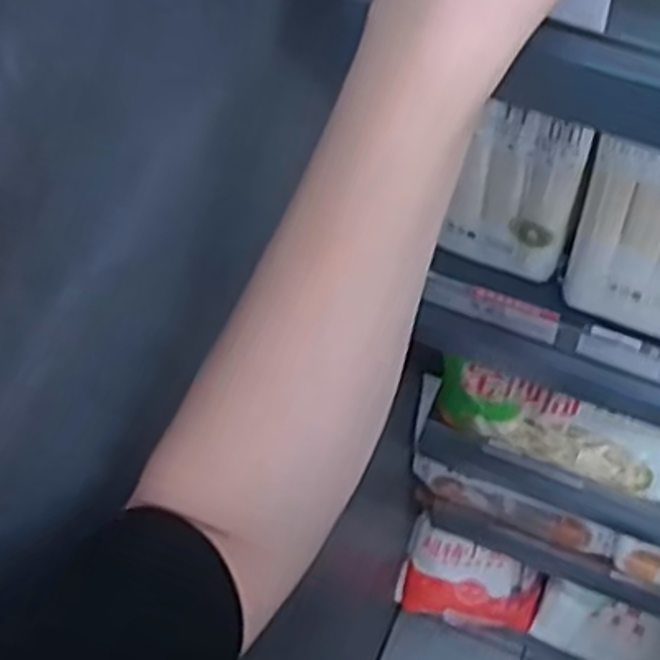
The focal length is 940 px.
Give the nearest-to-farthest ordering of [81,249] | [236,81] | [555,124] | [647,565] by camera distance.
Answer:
[81,249] → [236,81] → [555,124] → [647,565]

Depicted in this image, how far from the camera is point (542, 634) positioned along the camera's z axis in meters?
1.369

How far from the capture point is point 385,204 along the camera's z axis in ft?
1.040

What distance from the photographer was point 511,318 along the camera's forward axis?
61.9 centimetres

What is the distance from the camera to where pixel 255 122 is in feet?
1.386

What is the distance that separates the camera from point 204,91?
37.7 centimetres

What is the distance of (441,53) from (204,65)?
4.74 inches

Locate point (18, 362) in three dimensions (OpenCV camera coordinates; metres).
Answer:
(-0.105, 0.011, 0.335)

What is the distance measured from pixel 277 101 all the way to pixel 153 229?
94mm

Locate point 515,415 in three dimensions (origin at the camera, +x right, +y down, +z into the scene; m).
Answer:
(0.170, 0.077, 0.842)

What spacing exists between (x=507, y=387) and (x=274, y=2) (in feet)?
1.645

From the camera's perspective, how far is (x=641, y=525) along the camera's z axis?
103.8cm

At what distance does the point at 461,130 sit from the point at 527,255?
33.1cm

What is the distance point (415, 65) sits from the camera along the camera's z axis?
0.291m

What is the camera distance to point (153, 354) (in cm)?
41.6

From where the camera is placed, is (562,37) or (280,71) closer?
(562,37)

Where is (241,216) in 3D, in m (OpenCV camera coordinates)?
(-0.040, -0.053, 0.440)

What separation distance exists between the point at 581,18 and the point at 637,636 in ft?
3.911

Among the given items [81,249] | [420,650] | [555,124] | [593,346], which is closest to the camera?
[81,249]

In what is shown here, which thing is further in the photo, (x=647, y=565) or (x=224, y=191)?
(x=647, y=565)

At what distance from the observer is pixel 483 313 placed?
0.625 m

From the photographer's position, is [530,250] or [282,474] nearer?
[282,474]

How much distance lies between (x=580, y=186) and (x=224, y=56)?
261mm
